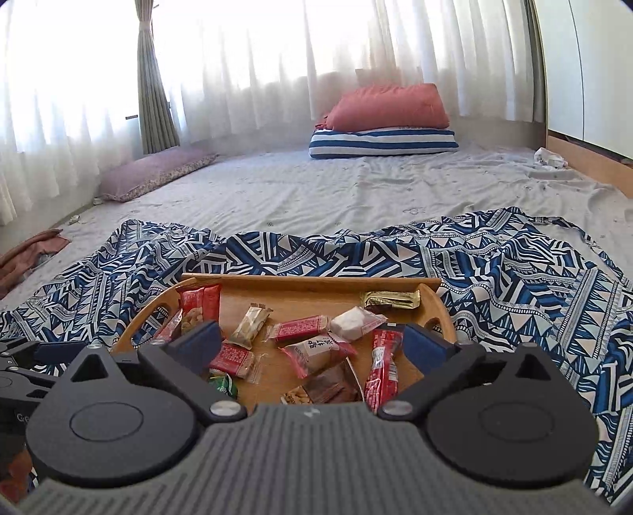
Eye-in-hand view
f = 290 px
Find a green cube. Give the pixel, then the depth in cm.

I don't see the green cube anywhere in the frame.

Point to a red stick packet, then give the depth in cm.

(381, 368), 24.1 cm

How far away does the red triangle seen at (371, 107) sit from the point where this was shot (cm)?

I don't see any red triangle in this image.

